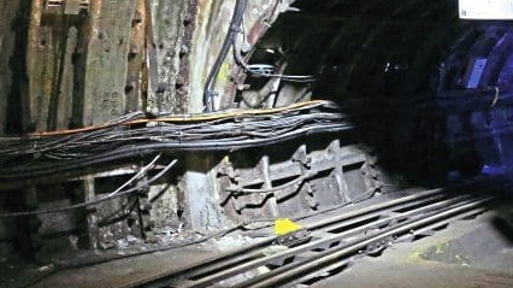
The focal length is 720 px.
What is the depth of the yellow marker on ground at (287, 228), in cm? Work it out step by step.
Opposite edges: (273, 233), (301, 225)
Real span ≈ 35.2 cm
Span in pixels = sqrt((301 - 273)^2 + (233 - 225)^2) = 29 px
Distance = focal length * real span / span in pixels = 720 * 35.2 / 29 = 873.9 cm
